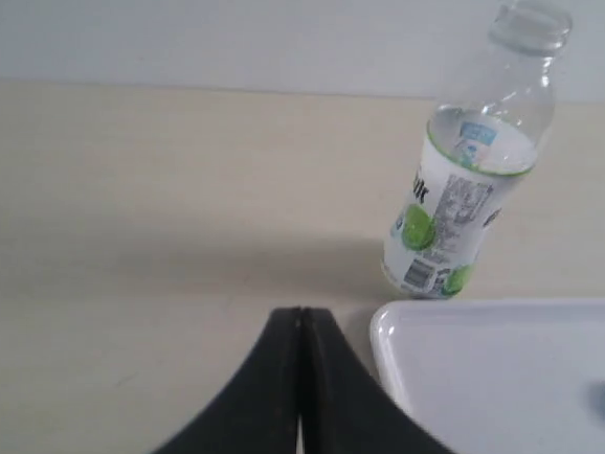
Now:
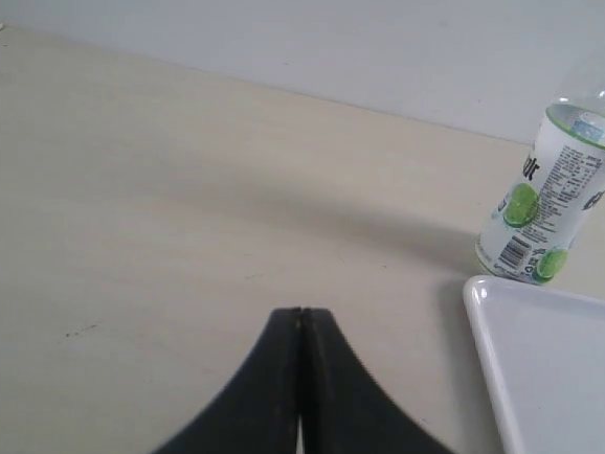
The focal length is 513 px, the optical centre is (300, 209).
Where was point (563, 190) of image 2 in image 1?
[458, 214]
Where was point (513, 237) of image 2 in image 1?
[415, 260]
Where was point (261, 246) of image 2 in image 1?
[136, 332]
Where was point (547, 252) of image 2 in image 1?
[452, 271]
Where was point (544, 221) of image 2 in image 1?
[444, 243]
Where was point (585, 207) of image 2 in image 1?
[484, 225]
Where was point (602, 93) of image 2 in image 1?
[486, 108]
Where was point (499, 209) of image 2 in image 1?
[397, 226]
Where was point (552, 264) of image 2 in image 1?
[459, 279]
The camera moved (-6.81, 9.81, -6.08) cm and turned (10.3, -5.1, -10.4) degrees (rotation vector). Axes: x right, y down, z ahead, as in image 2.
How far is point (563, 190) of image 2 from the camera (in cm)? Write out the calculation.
Match in image 1: (458, 214)
Lens distortion: small
With the camera's turn undone = (458, 214) rotated by (-10.3, 5.1, 10.4) degrees = (501, 343)
Parallax in y = 343 − 190 = 153 px
Pixels from centre = 343 − 209 = 134 px
Depth = (focal length × move down − pixels from centre × move ahead) ÷ parallax = (513 × 9.81 − 134 × (-6.08)) ÷ 153 = (5032.53 − (-814.72)) ÷ 153 = 5847.25 ÷ 153 = 38.2 cm
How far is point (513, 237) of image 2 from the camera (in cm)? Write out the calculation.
Match in image 1: (415, 260)
Lens distortion: small
With the camera's turn undone = (415, 260) rotated by (-10.3, 5.1, 10.4) degrees = (449, 384)
Parallax in y = 384 − 237 = 147 px
Pixels from centre = 384 − 209 = 175 px
Depth = (focal length × move down − pixels from centre × move ahead) ÷ parallax = (513 × 9.81 − 175 × (-6.08)) ÷ 147 = (5032.53 − (-1064)) ÷ 147 = 6096.53 ÷ 147 = 41.5 cm
